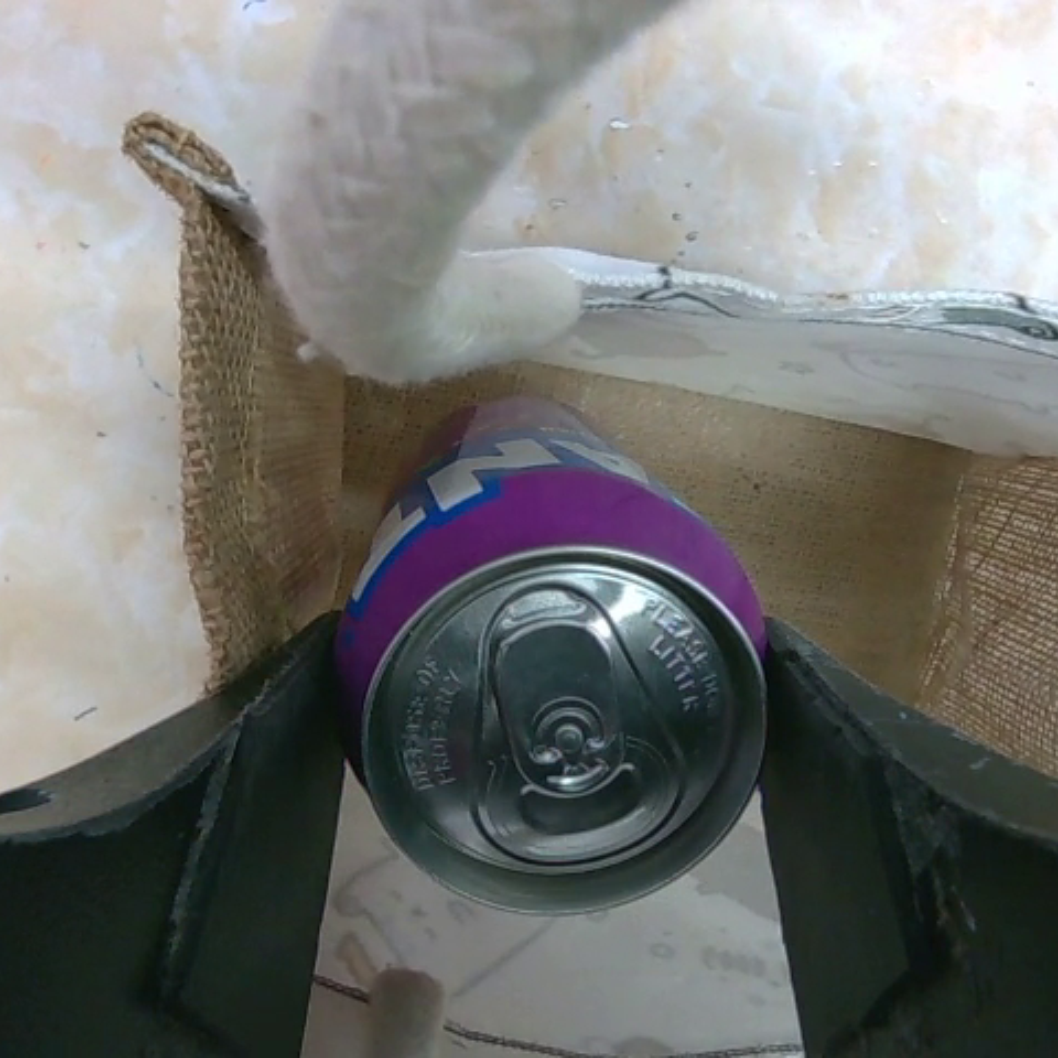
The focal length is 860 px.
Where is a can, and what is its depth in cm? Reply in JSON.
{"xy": [552, 638], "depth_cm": 10.8}
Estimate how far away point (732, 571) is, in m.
0.119
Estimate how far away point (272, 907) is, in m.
0.099
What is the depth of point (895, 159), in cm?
26.9
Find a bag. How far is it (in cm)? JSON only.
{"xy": [1041, 596], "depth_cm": 21.5}
